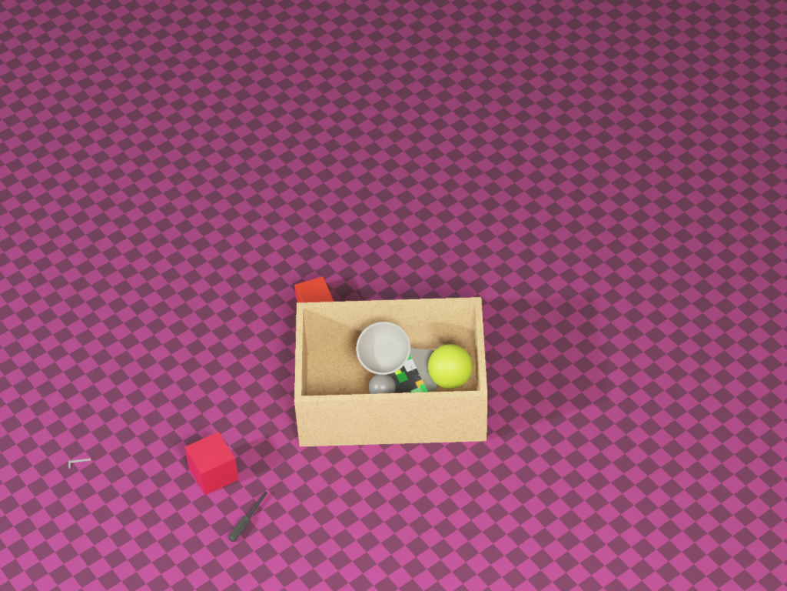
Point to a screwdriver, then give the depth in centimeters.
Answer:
(244,521), 278.9 centimeters

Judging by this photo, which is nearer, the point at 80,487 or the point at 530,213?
the point at 80,487

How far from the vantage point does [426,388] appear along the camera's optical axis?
2.885 meters

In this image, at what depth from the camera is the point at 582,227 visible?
3.183 meters

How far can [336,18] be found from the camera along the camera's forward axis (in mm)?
3559

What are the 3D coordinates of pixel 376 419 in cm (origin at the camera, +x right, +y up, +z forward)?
(-2.7, -19.4, 284.1)

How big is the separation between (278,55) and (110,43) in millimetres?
335

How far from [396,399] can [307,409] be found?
0.142 meters

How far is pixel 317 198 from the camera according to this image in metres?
3.245

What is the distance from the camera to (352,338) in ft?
9.802

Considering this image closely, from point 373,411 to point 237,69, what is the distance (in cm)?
93.1

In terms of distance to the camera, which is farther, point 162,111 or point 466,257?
point 162,111

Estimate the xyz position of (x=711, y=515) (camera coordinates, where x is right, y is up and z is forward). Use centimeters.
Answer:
(49.2, -34.1, 278.9)

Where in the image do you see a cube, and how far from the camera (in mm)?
[211, 463], 2806 mm

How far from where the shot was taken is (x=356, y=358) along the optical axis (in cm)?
300.4

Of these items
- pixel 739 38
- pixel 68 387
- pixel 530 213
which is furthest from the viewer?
pixel 739 38

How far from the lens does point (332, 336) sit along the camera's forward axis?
298.3cm

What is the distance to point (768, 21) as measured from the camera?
3.519m

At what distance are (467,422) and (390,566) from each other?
26.7 cm
